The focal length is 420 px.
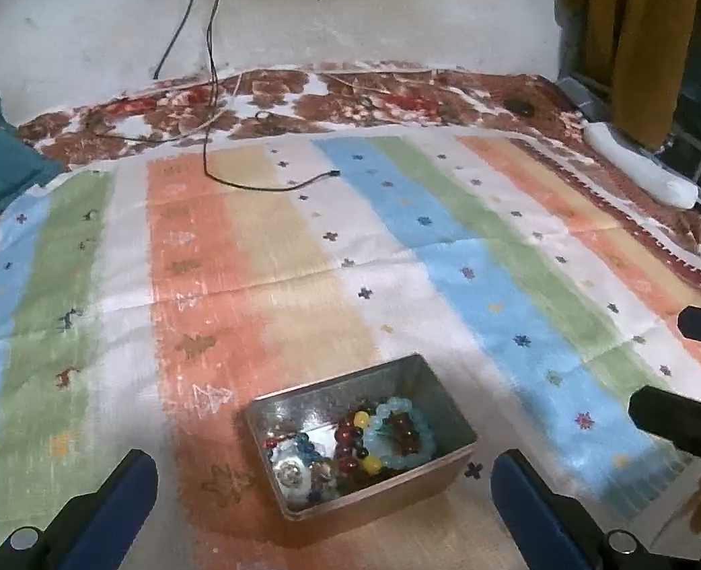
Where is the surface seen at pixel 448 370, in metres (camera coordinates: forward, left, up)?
(0.384, -0.095, -0.080)

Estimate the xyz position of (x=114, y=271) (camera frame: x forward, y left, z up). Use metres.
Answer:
(0.446, 0.286, 0.024)

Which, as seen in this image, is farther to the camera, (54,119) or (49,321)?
(54,119)

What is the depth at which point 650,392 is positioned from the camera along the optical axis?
120 millimetres

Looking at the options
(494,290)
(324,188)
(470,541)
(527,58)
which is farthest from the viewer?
(527,58)

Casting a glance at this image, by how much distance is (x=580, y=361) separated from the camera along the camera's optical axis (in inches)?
16.17

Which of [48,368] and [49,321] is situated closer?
[48,368]

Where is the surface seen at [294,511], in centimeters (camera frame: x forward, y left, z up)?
(26.3, 3.9, -16.2)

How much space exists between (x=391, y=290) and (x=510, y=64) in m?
1.190

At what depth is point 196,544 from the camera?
0.231 meters

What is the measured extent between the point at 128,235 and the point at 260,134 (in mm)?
403

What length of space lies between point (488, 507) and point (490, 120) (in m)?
1.011

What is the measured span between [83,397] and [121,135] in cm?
67.5

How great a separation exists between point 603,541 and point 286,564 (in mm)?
239

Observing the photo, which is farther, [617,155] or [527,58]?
[527,58]

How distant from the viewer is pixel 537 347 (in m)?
0.421

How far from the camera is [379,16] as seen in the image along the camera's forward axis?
100.5cm

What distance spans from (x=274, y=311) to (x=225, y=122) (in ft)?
1.945

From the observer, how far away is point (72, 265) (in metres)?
0.451

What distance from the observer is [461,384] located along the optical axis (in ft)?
1.217

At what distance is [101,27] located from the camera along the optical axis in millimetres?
754

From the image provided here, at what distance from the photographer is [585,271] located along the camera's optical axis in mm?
558

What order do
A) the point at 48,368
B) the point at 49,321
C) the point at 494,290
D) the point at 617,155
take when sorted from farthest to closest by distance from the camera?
the point at 617,155 > the point at 494,290 > the point at 49,321 > the point at 48,368
